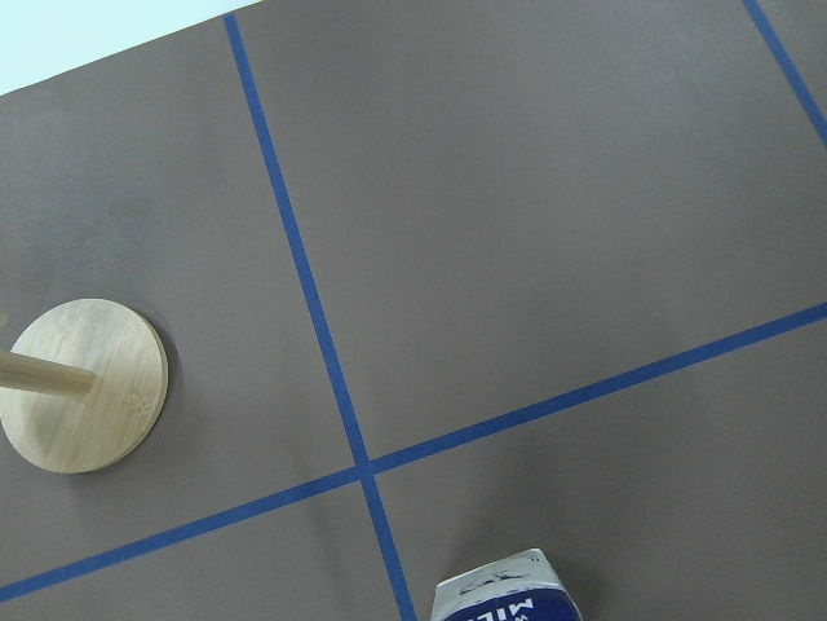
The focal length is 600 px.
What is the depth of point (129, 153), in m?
0.493
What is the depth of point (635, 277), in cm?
43.1
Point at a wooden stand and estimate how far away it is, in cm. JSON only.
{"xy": [84, 371], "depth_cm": 43.5}
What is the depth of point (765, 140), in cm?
44.5
